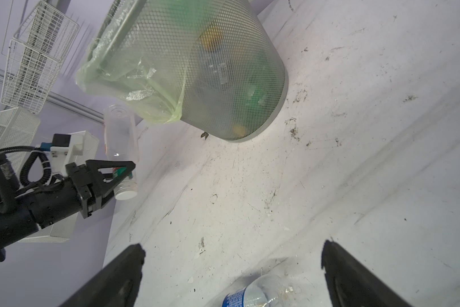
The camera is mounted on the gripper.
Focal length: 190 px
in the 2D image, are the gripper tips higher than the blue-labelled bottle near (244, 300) Yes.
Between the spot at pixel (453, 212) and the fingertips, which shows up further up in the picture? In the picture, the spot at pixel (453, 212) appears further up.
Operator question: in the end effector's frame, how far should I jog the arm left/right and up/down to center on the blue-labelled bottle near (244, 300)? Move the gripper 16 mm to the right and 193 mm down.
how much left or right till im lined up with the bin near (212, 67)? 28 mm to the left or so.
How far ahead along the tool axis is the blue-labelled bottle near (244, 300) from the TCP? Estimated 76 mm.
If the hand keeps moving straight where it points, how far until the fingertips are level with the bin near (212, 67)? The bin near (212, 67) is 215 mm ahead.
